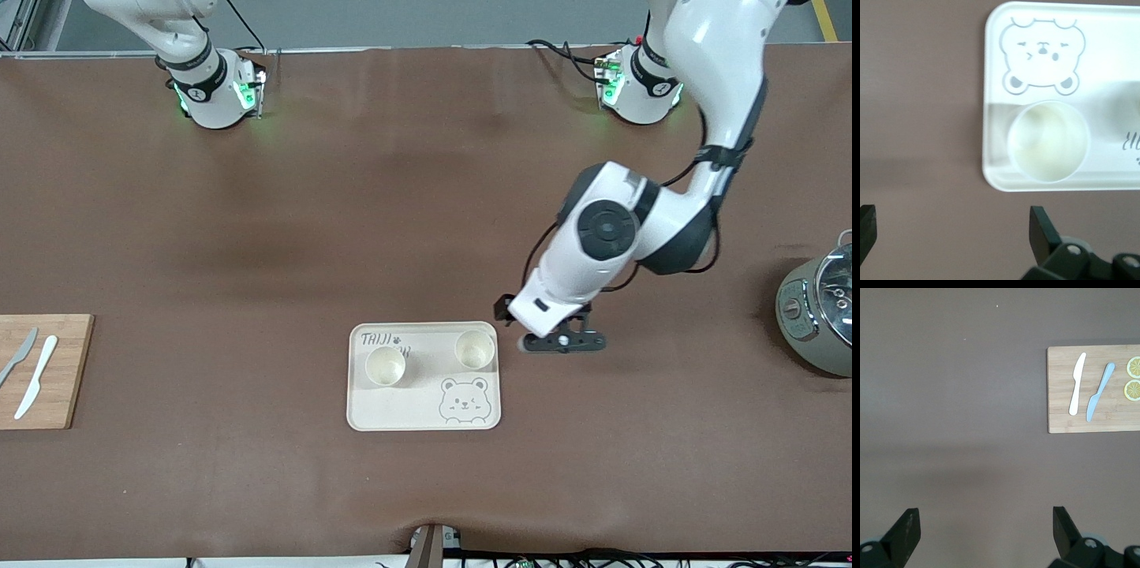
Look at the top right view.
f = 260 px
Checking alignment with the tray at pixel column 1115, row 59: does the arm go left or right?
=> right
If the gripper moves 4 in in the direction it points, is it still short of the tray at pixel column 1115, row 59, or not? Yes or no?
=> yes
